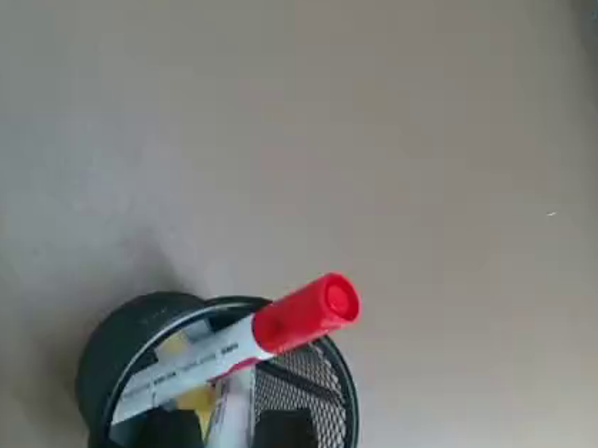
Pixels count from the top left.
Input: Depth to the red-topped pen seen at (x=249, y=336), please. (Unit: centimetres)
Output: 15.7 centimetres
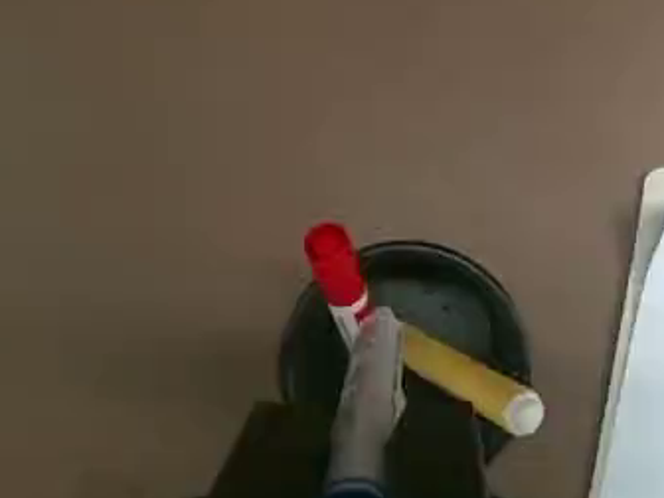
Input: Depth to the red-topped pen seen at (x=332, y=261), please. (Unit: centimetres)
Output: 25.3 centimetres
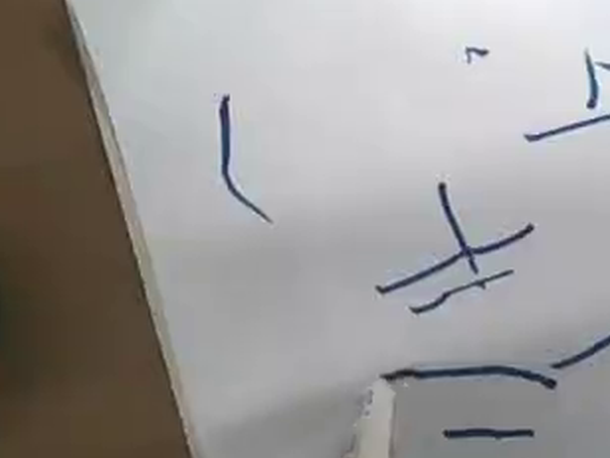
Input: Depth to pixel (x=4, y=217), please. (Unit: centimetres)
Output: 28.7 centimetres
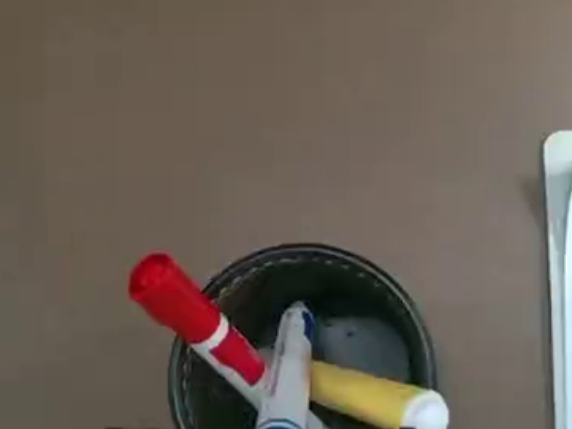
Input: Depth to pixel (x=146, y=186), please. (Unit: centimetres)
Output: 33.3 centimetres
